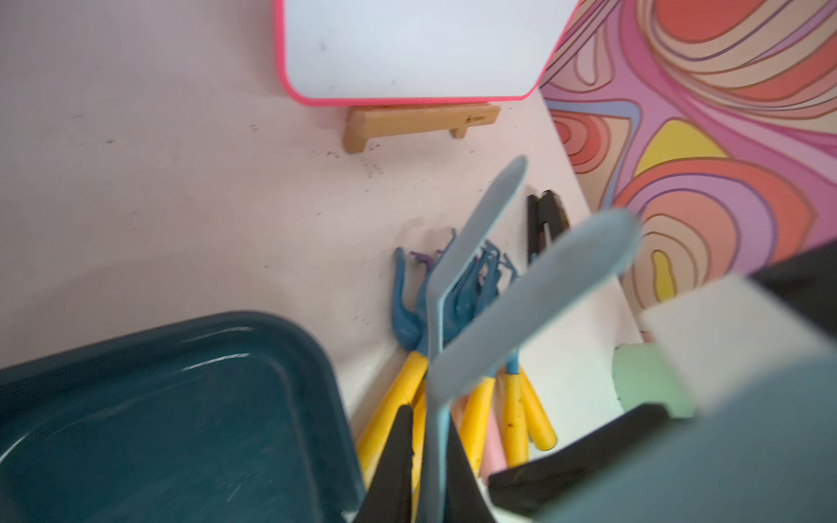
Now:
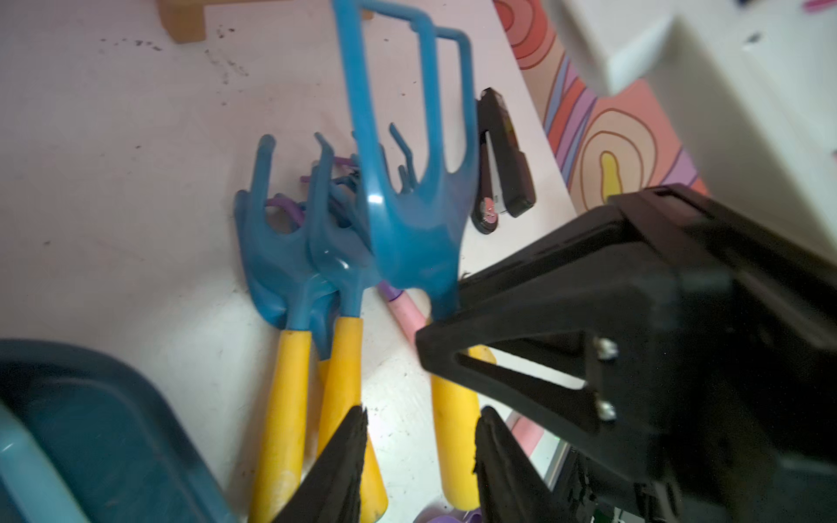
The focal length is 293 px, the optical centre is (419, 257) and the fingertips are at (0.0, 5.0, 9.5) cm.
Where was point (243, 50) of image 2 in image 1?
[382, 157]
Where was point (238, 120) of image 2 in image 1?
[374, 202]
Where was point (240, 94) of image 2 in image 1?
[376, 185]
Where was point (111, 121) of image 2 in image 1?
[309, 197]
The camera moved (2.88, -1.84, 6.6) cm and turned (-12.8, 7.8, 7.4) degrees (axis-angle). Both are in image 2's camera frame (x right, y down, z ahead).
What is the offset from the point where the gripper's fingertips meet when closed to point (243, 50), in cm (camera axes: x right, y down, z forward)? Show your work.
In image 1: (382, 157)
Lens distortion: small
Corrected for the turn = (382, 157) rotated by (12.8, -7.8, -7.4) degrees = (315, 81)
Shift in x = 315 - 243 = 72 px
Pixels from centre = 315 - 419 = -104 px
Depth = (focal length * move right - pixels from centre * move ahead) / shift = (293 * 2.88 - (-104) * 6.6) / 72 = (843.84 - (-686.4)) / 72 = 1530.24 / 72 = 21.3 cm
Right of the camera: about -12.9 cm
Down from the camera: about -14.2 cm
From the fingertips = (right, down, depth) - fingertips = (-12.9, -14.2, 21.3) - (0.0, 5.0, 9.5) = (-12.9, -19.2, 11.8) cm
If I closed now, would that point be between the fingertips? no
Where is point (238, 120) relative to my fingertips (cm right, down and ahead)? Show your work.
In image 1: (374, 202)
Lens distortion: small
Corrected for the turn = (374, 202) rotated by (12.8, -7.8, -7.4) degrees = (315, 137)
Shift in x = 315 - 238 = 77 px
Pixels from centre = 315 - 419 = -104 px
Depth = (focal length * move right - pixels from centre * move ahead) / shift = (293 * 2.88 - (-104) * 6.6) / 77 = (843.84 - (-686.4)) / 77 = 1530.24 / 77 = 19.9 cm
Right of the camera: about -12.3 cm
Down from the camera: about -8.7 cm
From the fingertips = (right, down, depth) - fingertips = (-12.3, -8.7, 19.9) - (0.0, 5.0, 9.5) = (-12.3, -13.7, 10.4) cm
If I closed now, would that point be between the fingertips? no
